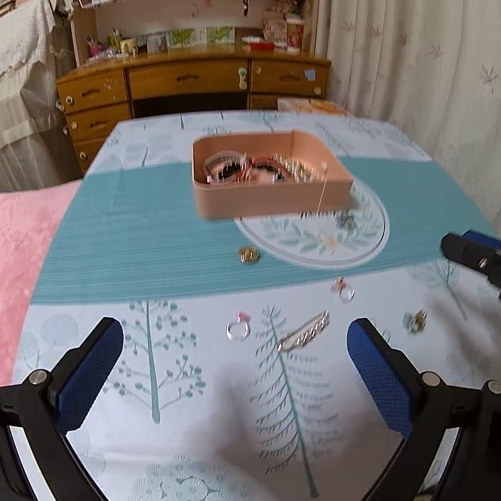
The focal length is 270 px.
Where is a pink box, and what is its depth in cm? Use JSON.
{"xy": [273, 198], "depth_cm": 28.2}
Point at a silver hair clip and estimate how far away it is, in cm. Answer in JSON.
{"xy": [306, 333], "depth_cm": 20.7}
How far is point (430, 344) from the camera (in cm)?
18.8
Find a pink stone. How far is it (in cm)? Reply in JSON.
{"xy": [238, 329], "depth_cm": 21.1}
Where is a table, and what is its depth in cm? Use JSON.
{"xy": [190, 429], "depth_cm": 15.6}
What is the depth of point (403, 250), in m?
0.266
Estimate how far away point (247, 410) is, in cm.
16.6
